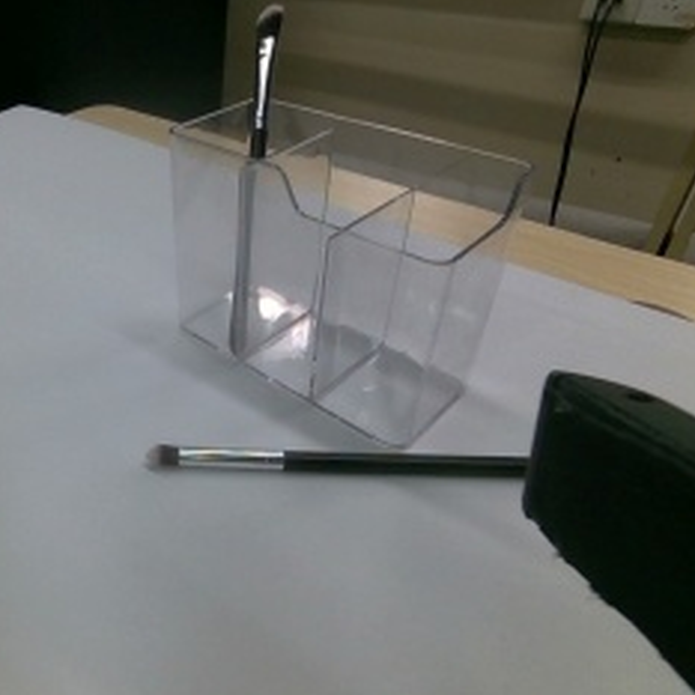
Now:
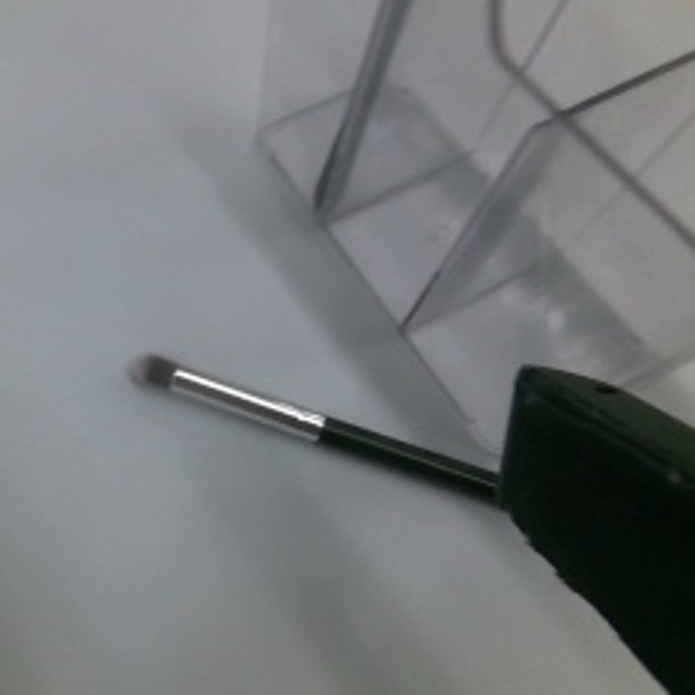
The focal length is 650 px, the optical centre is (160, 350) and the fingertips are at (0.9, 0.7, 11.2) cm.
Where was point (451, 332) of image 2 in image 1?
[340, 395]
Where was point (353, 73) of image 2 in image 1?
[231, 274]
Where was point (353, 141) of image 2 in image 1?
[245, 300]
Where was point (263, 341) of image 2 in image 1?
[227, 427]
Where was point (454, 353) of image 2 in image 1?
[346, 397]
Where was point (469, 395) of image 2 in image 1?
[365, 420]
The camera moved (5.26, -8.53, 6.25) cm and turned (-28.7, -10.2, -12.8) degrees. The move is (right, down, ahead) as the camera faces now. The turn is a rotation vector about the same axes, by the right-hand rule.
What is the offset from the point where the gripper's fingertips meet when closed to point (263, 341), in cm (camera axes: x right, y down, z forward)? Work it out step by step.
Match in image 1: (227, 427)
Lens distortion: small
Without the rotation = (227, 427) rotated by (28.7, 10.2, 12.8) degrees = (376, 116)
Parallax in y = 116 − 341 = -225 px
Pixels from centre = 116 − 350 = -234 px
Depth = (focal length × move down − pixels from centre × move ahead) / parallax = (650 × (-8.53) − (-234) × 6.25) / (-225) = (-5544.5 − (-1462.5)) / (-225) = -4082 / (-225) = 18.1 cm
Right of the camera = (x − centre x) × depth / focal length = (263 − 160) × 18.1 / 650 = 2.9 cm
Down from the camera = (y − centre y) × depth / focal length = (341 − 350) × 18.1 / 650 = -0.3 cm
From the fingertips = (right, down, depth) − fingertips = (2.9, -0.3, 18.1) − (0.9, 0.7, 11.2) = (2.0, -1.0, 6.9) cm
Between the fingers? no
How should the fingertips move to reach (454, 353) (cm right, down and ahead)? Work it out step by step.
Match in image 1: (346, 397)
Lens distortion: small
Without the rotation = (346, 397) rotated by (28.7, 10.2, 12.8) degrees = (524, 110)
Parallax in y = 110 − 353 = -243 px
Pixels from centre = 110 − 350 = -240 px
Depth = (focal length × move down − pixels from centre × move ahead) / parallax = (650 × (-8.53) − (-240) × 6.25) / (-243) = (-5544.5 − (-1500)) / (-243) = -4044.5 / (-243) = 16.6 cm
Right of the camera = (x − centre x) × depth / focal length = (454 − 160) × 16.6 / 650 = 7.5 cm
Down from the camera = (y − centre y) × depth / focal length = (353 − 350) × 16.6 / 650 = 0.1 cm
From the fingertips = (right, down, depth) − fingertips = (7.5, 0.1, 16.6) − (0.9, 0.7, 11.2) = (6.6, -0.6, 5.4) cm
Between the fingers? no
